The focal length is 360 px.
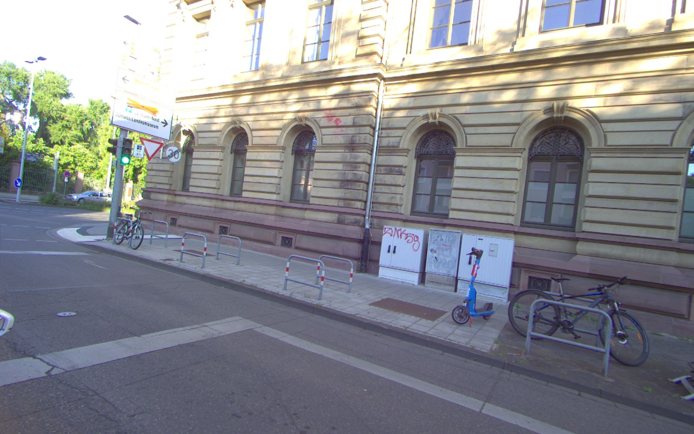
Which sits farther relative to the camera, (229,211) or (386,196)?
(229,211)

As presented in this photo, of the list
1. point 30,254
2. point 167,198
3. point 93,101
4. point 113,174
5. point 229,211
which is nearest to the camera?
point 30,254

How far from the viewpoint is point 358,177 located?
413 inches

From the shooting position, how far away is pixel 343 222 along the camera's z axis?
10667mm

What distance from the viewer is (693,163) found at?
749cm

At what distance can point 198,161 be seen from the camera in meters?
14.4

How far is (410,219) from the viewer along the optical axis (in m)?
10.3

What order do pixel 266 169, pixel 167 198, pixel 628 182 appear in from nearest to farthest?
pixel 628 182, pixel 266 169, pixel 167 198

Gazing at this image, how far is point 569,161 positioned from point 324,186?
6.61m

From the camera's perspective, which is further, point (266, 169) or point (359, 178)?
point (266, 169)

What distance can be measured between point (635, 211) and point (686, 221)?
112cm

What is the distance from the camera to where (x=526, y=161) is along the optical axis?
890cm

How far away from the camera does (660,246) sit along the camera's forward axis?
717 centimetres

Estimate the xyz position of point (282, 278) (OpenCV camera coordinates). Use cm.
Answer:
(-150, 113, 813)

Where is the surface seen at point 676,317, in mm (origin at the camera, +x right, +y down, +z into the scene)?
(6427, 1703, 6981)

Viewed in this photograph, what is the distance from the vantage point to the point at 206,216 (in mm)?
13685

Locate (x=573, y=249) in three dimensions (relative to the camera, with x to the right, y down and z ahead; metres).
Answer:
(5.21, 0.52, 8.28)

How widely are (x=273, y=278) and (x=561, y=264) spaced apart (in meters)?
6.42

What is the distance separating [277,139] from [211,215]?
3.92 metres

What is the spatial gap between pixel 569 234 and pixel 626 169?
5.59ft

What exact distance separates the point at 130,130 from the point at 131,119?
1.08ft

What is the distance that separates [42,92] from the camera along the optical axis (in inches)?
2376

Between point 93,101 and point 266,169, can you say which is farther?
point 93,101
